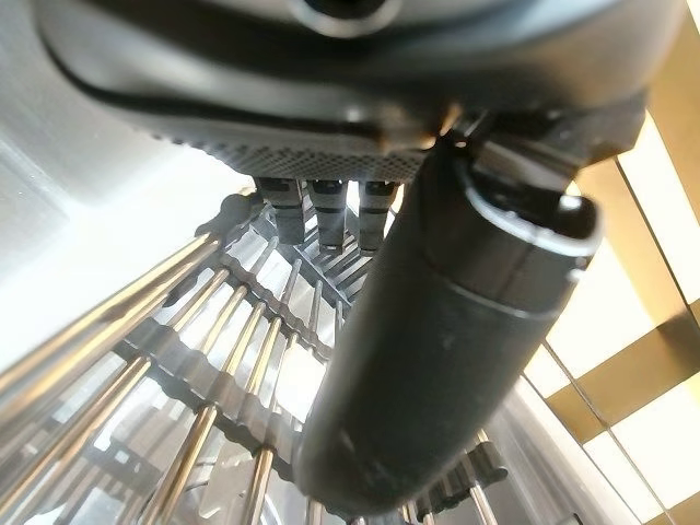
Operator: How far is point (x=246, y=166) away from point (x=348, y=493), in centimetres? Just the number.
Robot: 8.0
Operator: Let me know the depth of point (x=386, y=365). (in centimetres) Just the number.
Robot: 6.3
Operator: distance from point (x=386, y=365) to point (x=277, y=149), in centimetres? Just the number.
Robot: 4.9
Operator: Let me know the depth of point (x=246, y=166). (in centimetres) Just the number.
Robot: 7.6
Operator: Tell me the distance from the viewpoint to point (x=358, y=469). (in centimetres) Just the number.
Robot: 7.4
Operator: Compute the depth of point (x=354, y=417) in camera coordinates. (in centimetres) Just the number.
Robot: 7.0
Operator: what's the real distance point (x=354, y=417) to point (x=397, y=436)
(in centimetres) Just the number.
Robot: 1.0
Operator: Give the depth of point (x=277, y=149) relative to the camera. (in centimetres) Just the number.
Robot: 6.9
